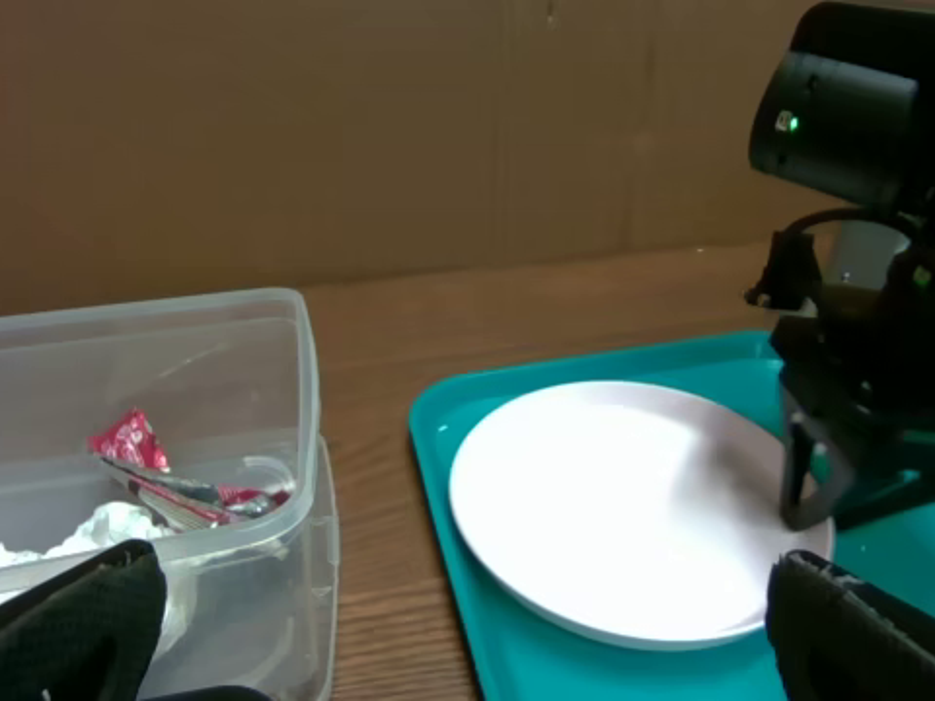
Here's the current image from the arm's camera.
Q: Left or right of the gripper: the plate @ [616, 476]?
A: Pretty sure it's right.
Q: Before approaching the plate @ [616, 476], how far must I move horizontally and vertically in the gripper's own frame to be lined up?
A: It's 8.3 cm right and 14.6 cm down.
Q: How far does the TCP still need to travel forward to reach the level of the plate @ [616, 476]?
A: About 21.8 cm.
